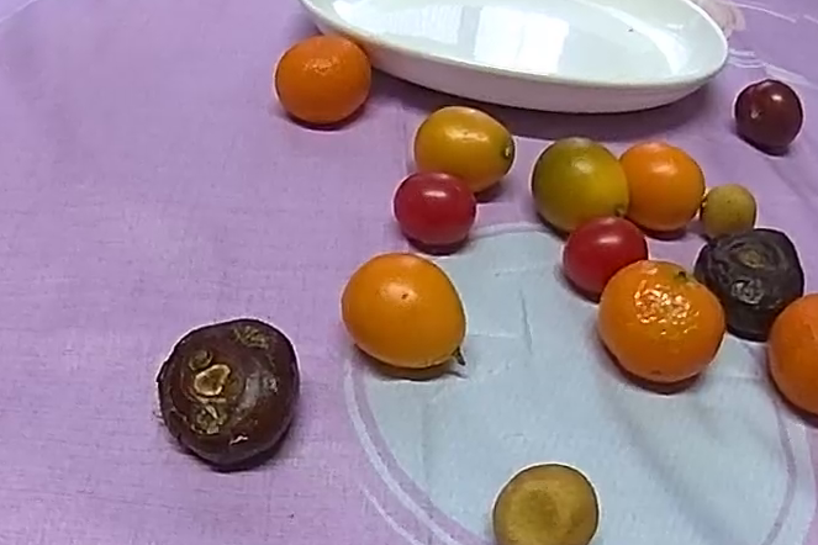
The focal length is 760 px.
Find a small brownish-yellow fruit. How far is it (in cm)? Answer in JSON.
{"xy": [543, 512], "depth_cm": 18.7}
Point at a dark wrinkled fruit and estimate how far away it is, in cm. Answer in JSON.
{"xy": [227, 384], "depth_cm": 20.9}
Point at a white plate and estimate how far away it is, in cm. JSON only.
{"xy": [468, 16], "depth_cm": 43.6}
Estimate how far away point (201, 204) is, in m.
0.297
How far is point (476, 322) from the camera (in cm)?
26.2
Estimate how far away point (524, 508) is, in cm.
18.9
